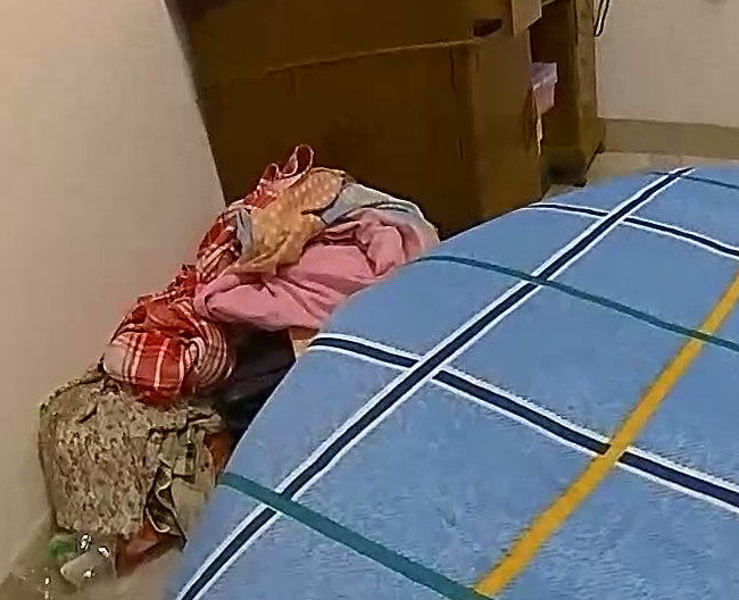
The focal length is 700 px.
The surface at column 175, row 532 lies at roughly 104 centimetres from the camera.
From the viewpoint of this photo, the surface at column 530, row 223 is 36 centimetres away.
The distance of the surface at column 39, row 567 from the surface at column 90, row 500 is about 16 centimetres.
